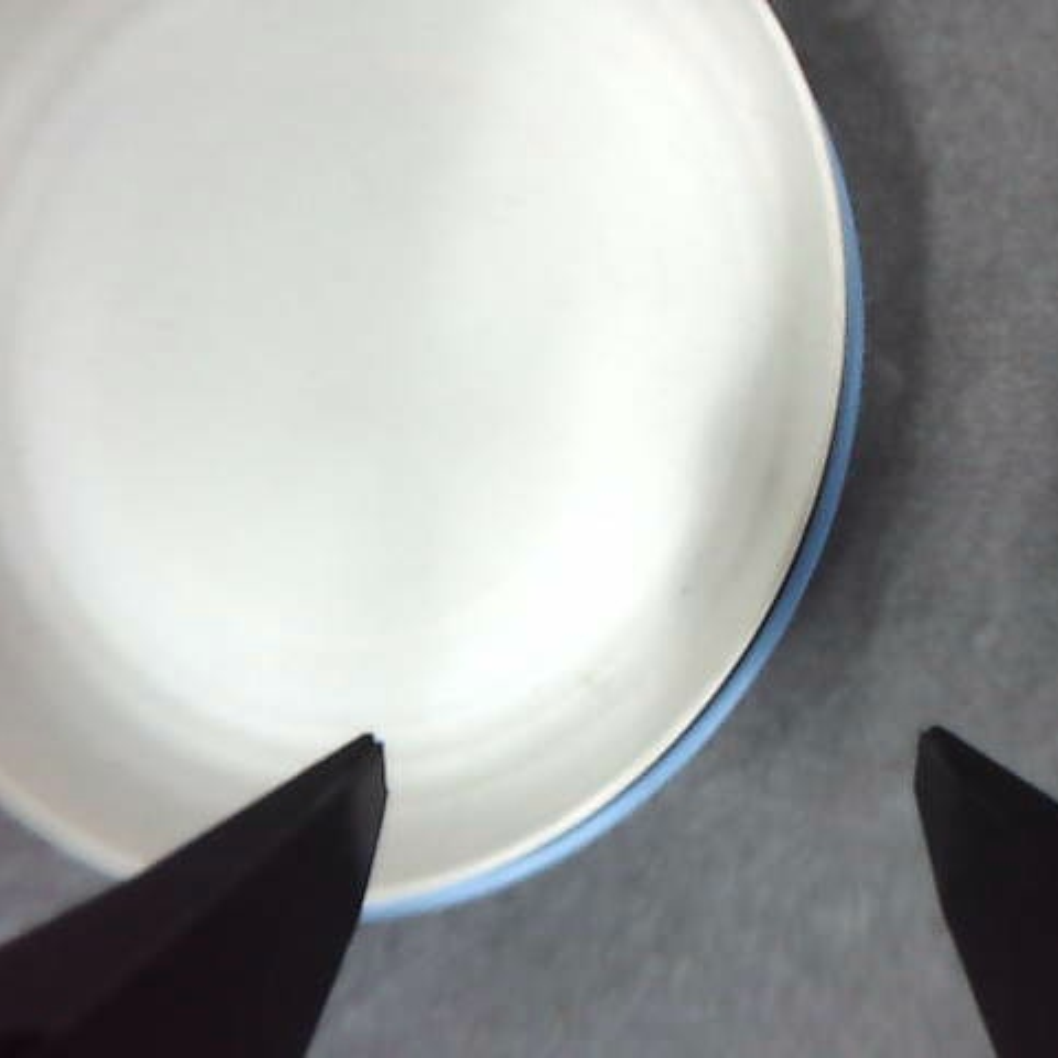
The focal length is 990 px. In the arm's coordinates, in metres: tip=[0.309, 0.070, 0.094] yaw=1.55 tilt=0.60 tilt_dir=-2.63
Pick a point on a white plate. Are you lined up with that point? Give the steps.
White plate: at (369, 417)
Where the gripper would land if lowered straight down: (769, 733)
Error right in the image: about -0.082 m
Error up in the image: about 0.063 m
Image right, in the arm's axes = (cos(yaw), sin(yaw)) = (cos(1.55), sin(1.55)) = (0.021, 1.000)
Image up, in the arm's axes = (-sin(yaw), cos(yaw)) = (-1.000, 0.021)
Move = error right * image right + error up * image up = -0.082 * (0.021, 1.000) + 0.063 * (-1.000, 0.021) = (-0.065, -0.081) m
Target = tip + move = (0.309, 0.070) + (-0.065, -0.081) = (0.244, -0.011) m
Length of the move = sqrt((-0.065)^2 + (-0.081)^2) = 0.104 m
Lined up (within 0.02 m)? 0.104 >= 0.02, so no
